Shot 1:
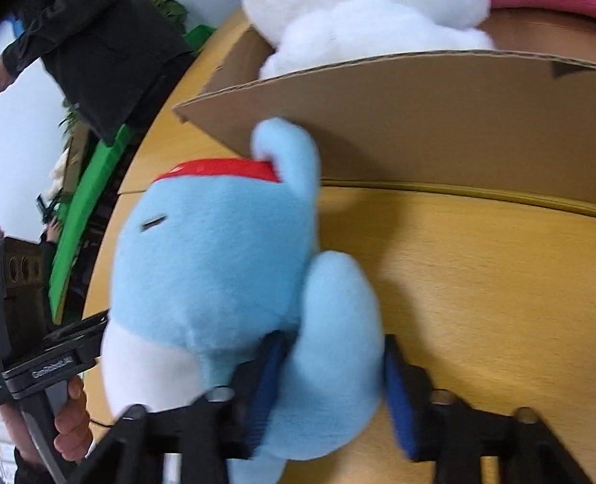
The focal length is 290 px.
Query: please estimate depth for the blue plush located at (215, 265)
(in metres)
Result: 0.100 m.
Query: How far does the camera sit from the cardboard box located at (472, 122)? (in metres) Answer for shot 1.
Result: 0.080 m.
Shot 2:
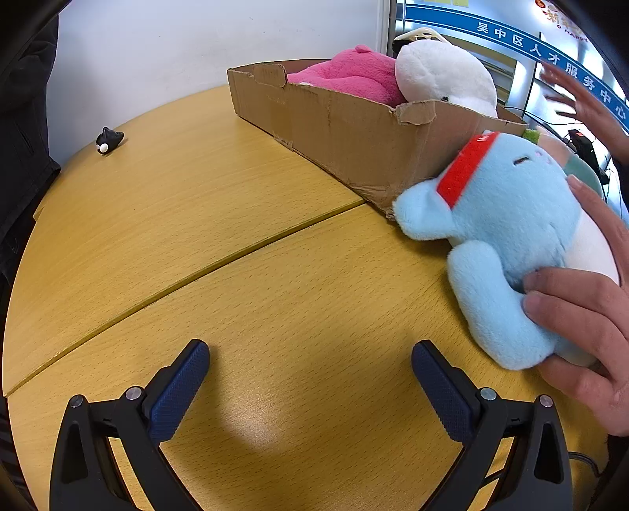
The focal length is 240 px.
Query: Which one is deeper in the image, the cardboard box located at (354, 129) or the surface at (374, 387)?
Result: The cardboard box located at (354, 129).
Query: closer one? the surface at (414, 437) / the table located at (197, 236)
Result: The surface at (414, 437).
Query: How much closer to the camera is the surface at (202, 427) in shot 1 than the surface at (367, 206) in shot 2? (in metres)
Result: 0.117 m.
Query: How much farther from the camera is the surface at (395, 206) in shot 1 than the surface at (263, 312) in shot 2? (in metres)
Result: 0.024 m.
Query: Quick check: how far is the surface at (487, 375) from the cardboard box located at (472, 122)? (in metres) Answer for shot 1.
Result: 0.103 m.
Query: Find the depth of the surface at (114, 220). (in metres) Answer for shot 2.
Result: 0.181 m.
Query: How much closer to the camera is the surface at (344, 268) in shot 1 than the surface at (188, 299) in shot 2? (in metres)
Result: 0.025 m.
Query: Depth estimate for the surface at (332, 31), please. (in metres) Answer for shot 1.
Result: 0.113 m.
